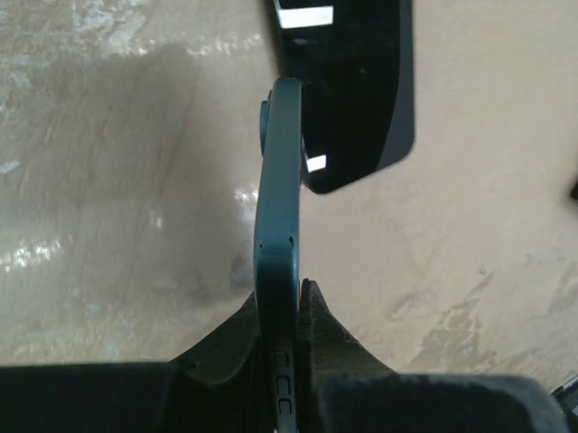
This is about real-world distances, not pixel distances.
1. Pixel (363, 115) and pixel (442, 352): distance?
267 mm.
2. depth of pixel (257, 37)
164 mm.
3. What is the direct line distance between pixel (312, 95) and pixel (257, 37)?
34 mm.
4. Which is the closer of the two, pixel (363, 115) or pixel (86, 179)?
Pixel (86, 179).
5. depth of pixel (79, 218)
163 mm.
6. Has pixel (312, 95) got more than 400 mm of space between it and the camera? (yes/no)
No.
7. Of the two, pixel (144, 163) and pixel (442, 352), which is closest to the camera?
Pixel (144, 163).
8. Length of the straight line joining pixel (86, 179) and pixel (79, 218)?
17 mm.
